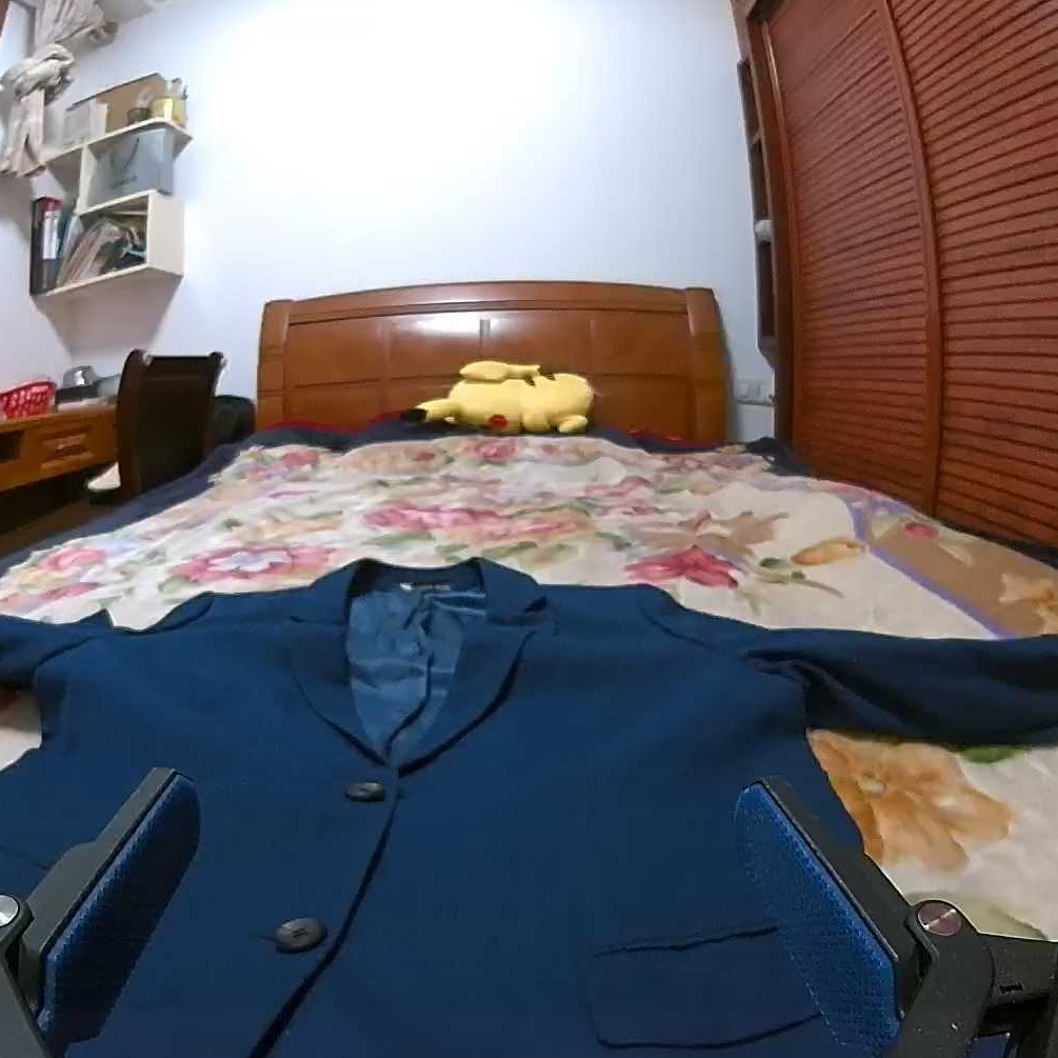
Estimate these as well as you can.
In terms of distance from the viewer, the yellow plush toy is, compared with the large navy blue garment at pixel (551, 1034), farther.
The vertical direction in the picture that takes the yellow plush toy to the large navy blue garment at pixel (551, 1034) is down.
